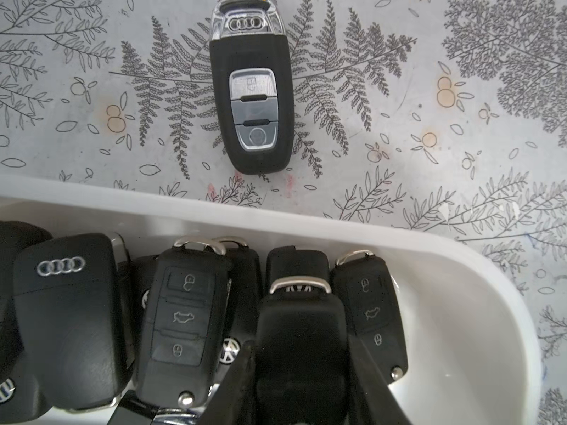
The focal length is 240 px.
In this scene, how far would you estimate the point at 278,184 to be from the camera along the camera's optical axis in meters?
0.134

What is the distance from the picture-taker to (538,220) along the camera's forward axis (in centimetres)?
13.7

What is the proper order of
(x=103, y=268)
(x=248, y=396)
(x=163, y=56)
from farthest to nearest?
(x=163, y=56) → (x=103, y=268) → (x=248, y=396)

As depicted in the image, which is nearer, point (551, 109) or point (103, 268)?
point (103, 268)

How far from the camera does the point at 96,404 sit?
0.102 m

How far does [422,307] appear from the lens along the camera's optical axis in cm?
12.7

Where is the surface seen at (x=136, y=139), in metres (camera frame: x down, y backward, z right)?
(-0.036, -0.132, -0.077)

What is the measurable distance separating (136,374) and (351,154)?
145 mm

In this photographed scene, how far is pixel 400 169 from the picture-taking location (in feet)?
0.441

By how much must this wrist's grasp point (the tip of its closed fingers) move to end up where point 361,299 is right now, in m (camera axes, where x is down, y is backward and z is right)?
(-0.010, -0.024, 0.034)

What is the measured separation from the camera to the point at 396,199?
0.135 meters

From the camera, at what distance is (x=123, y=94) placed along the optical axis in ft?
0.428

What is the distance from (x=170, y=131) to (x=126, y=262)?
0.065m

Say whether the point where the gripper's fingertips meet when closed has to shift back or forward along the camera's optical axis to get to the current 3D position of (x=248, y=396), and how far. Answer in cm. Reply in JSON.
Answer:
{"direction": "back", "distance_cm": 2.1}

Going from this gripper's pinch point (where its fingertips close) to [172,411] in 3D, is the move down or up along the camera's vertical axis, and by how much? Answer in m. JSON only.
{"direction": "down", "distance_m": 0.045}

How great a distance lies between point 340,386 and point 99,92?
167mm

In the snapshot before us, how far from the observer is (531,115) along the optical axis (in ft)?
0.438

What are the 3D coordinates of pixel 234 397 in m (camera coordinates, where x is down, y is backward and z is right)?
(0.047, -0.066, -0.013)

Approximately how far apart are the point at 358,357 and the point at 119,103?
157 mm

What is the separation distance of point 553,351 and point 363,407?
17.5cm

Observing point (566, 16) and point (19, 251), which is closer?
point (19, 251)

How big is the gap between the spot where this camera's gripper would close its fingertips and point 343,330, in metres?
0.025

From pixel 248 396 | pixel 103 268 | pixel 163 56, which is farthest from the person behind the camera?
pixel 163 56

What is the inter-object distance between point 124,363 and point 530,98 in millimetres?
249

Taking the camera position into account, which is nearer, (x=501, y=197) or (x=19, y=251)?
(x=19, y=251)

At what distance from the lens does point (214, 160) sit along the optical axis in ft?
0.436

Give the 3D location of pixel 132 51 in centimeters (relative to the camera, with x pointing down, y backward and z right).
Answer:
(-7.8, -12.9, -7.8)
